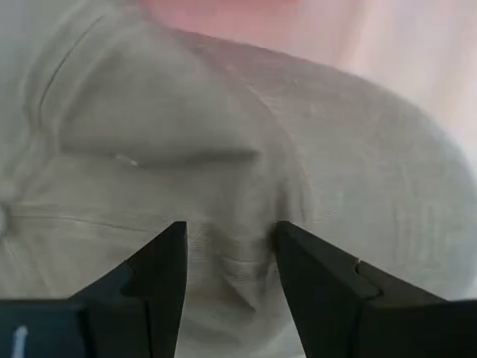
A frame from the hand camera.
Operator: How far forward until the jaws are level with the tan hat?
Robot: Still 2.9 cm.
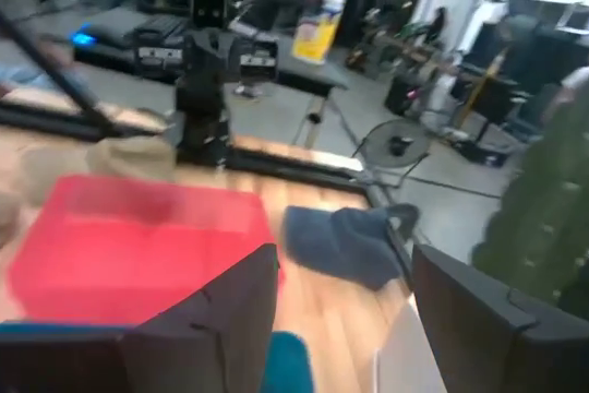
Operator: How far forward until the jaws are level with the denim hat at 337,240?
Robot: Still 39.0 cm.
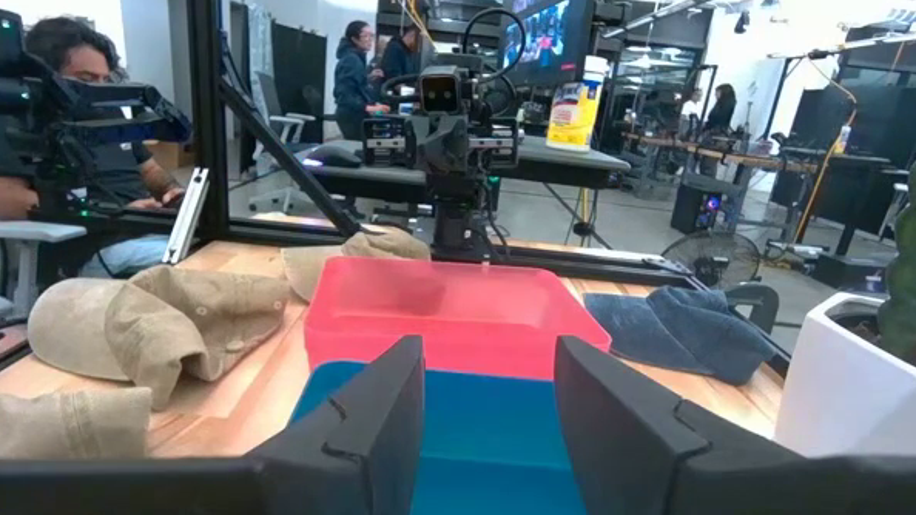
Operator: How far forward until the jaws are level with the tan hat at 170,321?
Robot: Still 26.6 cm.
